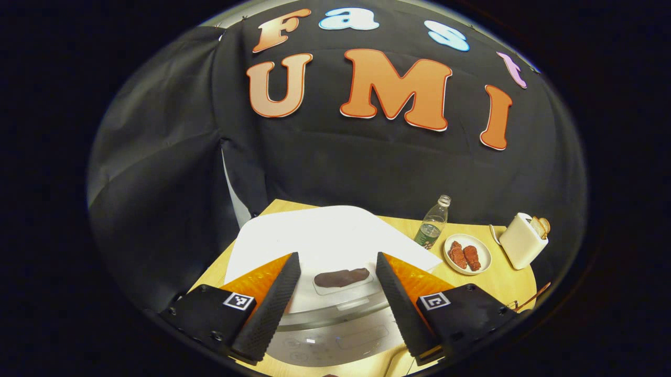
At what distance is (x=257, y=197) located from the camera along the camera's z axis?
35.65 inches

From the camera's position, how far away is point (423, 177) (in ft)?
1.792

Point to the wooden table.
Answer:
[503, 283]

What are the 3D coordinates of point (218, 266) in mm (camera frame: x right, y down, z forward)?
(-330, 245, 336)

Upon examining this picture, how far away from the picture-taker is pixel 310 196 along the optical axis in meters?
0.725

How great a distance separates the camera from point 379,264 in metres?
0.138

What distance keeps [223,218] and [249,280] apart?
3.099 ft

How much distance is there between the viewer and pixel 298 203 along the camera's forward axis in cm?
71.3

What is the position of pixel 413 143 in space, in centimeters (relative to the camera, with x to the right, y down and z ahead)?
(25.8, -17.5, 49.5)

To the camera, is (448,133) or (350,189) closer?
(448,133)

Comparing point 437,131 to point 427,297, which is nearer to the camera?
point 427,297

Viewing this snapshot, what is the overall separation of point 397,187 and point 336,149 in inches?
10.74

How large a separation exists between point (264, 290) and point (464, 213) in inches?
30.64

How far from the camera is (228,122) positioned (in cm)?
63.8

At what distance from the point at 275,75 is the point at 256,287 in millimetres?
708

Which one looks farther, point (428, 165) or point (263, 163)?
point (263, 163)

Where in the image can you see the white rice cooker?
[330,251]

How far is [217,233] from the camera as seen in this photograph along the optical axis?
2.497 feet

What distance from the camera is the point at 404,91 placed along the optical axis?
0.405 m
